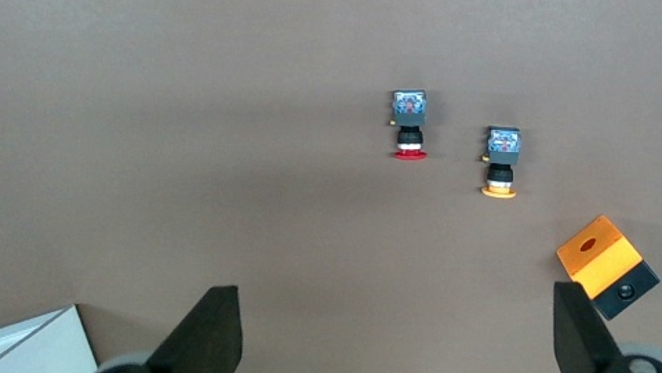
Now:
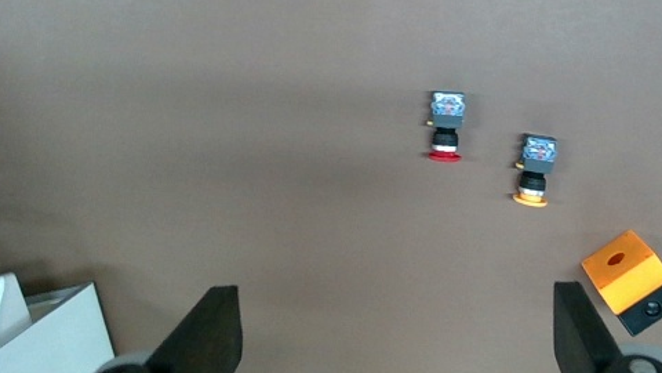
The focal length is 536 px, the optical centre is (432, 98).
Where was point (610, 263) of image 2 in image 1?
[582, 249]
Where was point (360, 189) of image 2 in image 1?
[331, 194]
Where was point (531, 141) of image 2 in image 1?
[495, 133]
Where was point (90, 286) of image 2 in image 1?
[71, 308]
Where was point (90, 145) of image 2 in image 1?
[62, 169]
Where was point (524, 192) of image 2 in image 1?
[492, 185]
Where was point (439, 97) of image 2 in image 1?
[399, 96]
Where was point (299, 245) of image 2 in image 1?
[275, 253]
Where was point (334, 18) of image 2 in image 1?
[292, 26]
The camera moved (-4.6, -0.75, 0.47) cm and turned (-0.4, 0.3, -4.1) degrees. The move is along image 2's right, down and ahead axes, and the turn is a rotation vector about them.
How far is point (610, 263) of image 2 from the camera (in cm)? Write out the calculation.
Match in image 1: (582, 249)
Lens distortion: small
With the camera's turn undone = (582, 249) rotated by (0.4, -0.3, 4.1) degrees = (568, 255)
Parallax in x = 568 - 610 = -42 px
Pixels from centre = 568 - 432 = 136 px
Depth = (focal length * move right - pixels from centre * move ahead) / parallax = (536 * (-4.6) - 136 * 0.47) / (-42) = (-2465.6 - 63.92) / (-42) = -2529.52 / (-42) = 60.2 cm
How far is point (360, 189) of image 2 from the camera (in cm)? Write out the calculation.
Match in image 1: (331, 194)
Lens distortion: small
With the camera's turn undone = (331, 194) rotated by (0.4, -0.3, 4.1) degrees = (322, 183)
Parallax in x = 322 - 360 = -38 px
Pixels from centre = 322 - 432 = -110 px
Depth = (focal length * move right - pixels from centre * move ahead) / parallax = (536 * (-4.6) - (-110) * 0.47) / (-38) = (-2465.6 - (-51.7)) / (-38) = -2413.9 / (-38) = 63.5 cm
